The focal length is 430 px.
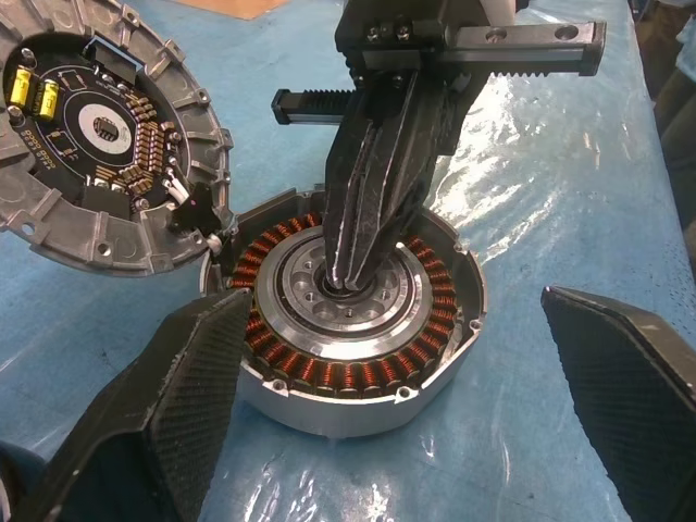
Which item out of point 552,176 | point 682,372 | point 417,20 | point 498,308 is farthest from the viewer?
point 552,176

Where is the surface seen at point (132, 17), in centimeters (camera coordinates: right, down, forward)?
(-7.0, -8.1, 13.6)

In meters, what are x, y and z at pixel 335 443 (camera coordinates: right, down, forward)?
(-0.004, 0.055, 0.131)

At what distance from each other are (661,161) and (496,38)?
0.210 m

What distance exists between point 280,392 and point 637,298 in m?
0.161

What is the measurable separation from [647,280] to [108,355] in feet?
0.738

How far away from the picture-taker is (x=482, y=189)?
22.7 centimetres

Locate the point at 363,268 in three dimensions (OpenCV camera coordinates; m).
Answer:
(0.005, 0.001, 0.120)

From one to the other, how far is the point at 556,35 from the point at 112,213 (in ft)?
0.440

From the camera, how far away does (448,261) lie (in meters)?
0.153

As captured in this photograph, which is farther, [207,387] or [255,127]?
[255,127]

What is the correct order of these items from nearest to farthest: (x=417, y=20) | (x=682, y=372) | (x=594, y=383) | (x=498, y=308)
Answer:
(x=682, y=372) → (x=594, y=383) → (x=417, y=20) → (x=498, y=308)

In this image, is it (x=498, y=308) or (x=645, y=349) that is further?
(x=498, y=308)

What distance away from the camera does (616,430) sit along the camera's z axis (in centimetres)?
7.6

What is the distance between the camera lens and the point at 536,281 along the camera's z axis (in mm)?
184

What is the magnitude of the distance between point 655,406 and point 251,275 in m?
0.115

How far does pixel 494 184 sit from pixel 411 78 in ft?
0.385

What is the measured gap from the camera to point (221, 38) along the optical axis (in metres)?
0.345

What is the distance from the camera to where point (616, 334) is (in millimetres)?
74

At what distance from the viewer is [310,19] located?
39.1 centimetres

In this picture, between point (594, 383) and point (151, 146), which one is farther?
point (151, 146)

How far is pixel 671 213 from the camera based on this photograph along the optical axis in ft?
0.742

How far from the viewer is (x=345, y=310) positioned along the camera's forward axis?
5.32 inches
